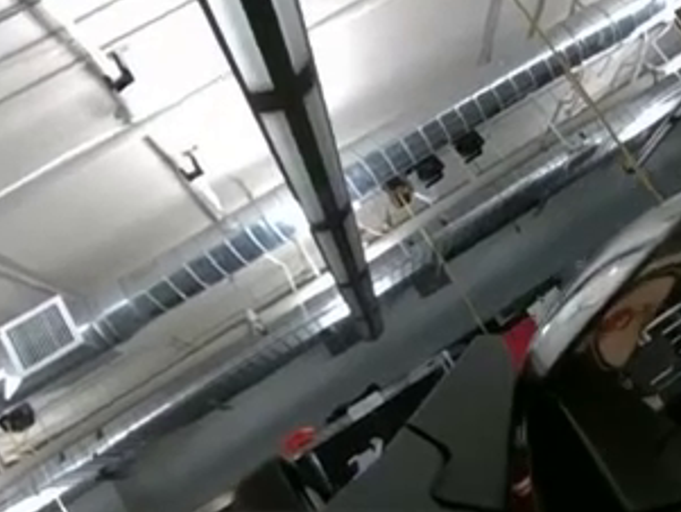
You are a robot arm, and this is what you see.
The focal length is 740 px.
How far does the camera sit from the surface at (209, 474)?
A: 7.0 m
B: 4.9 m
B

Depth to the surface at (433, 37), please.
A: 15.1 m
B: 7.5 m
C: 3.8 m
C

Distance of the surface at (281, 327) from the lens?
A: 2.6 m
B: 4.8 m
B

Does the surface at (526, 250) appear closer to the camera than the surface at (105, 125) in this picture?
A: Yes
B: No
B

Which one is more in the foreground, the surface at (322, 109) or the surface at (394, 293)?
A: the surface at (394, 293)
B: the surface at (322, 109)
B

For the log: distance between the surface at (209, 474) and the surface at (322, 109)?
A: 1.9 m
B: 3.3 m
B

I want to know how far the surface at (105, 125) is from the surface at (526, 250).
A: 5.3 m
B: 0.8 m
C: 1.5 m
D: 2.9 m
D

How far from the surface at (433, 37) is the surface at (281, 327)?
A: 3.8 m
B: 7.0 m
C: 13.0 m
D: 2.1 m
D

